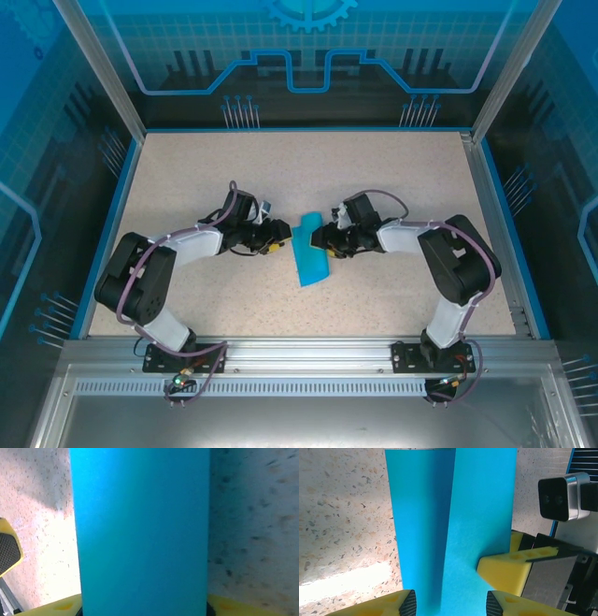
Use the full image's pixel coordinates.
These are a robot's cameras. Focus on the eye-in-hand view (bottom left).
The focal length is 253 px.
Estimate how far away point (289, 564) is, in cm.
7.7
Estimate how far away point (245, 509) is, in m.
0.084
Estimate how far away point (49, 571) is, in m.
0.272
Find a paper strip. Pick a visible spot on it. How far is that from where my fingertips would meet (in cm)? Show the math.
Where the fingertips would meet: at (144, 606), depth ~ 9.3 cm
Paper strip: at (140, 484), depth ~ 5.9 cm
Ahead = object depth - fingertip depth = 5.9 - 9.3 = -3.4 cm
Right of the fingertips ~ -0.2 cm
Down from the fingertips ~ -4.1 cm
Total distance = sqrt(ahead**2 + right**2 + down**2) = sqrt((-3.4)**2 + (-0.2)**2 + (-4.1)**2) = 5.3 cm
